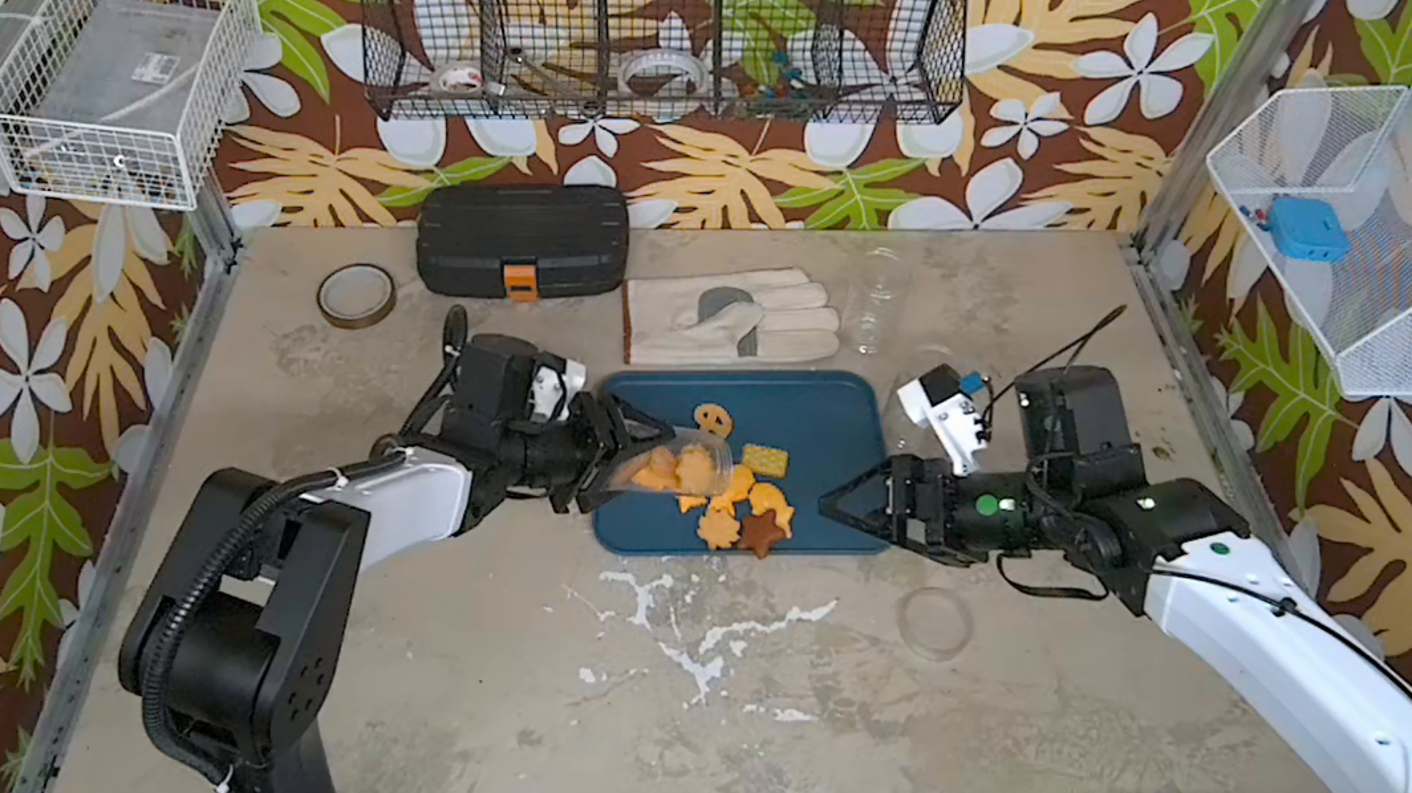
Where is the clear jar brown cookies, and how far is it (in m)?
(873, 312), 1.115 m
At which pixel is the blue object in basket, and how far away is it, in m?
(1305, 228), 0.878 m
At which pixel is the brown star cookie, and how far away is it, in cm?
(763, 532), 95.4 cm
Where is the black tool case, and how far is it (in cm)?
(508, 243), 115.6 cm
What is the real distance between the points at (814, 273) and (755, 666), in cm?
49.8
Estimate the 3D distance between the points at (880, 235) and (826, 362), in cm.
24.3
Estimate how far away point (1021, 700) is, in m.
0.877
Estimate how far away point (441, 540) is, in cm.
69.5
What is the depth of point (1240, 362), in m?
1.108
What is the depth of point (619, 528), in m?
0.970
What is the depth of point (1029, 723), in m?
0.864
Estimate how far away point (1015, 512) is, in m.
0.685
